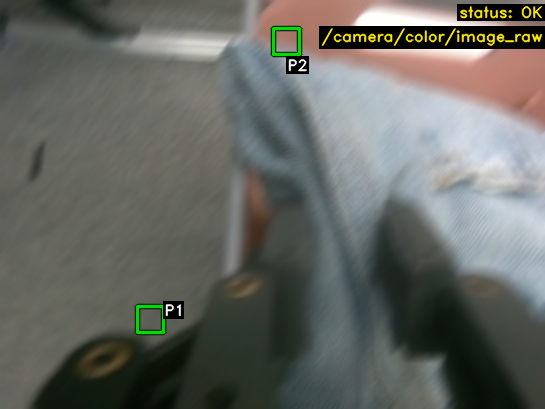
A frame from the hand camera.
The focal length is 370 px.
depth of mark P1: 0.810m
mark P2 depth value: 0.188m
